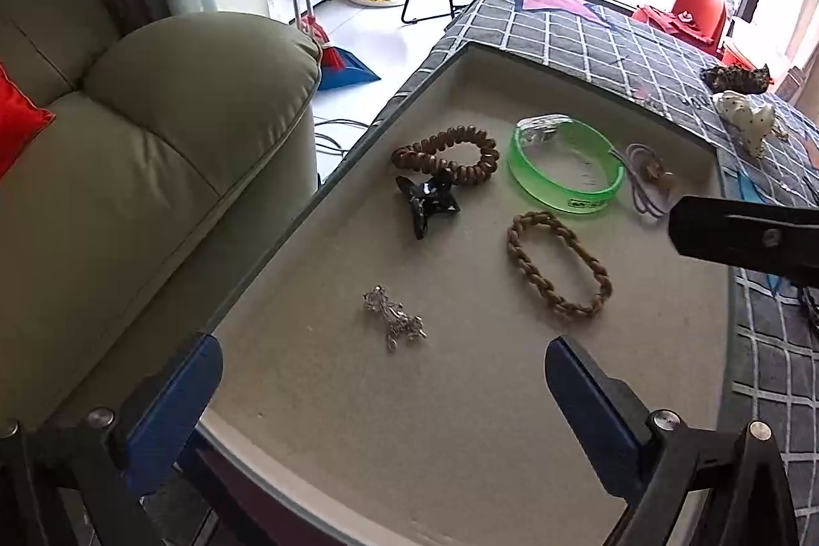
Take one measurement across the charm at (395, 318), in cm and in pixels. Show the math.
Real size ≈ 2.9 cm
Edges: (379, 286), (408, 342)
Size in pixels = √((408 − 379)² + (342 − 286)²) = 63 px
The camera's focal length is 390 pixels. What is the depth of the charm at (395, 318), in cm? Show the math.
Depth = focal length × real size ÷ size in pixels = 390 × 2.9 ÷ 63 = 18.0 cm
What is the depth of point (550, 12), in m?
0.412
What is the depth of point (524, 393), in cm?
14.7
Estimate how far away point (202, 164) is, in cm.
38.4
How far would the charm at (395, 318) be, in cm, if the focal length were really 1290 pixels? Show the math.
Depth = focal length × real size ÷ size in pixels = 1290 × 2.9 ÷ 63 = 59.4 cm
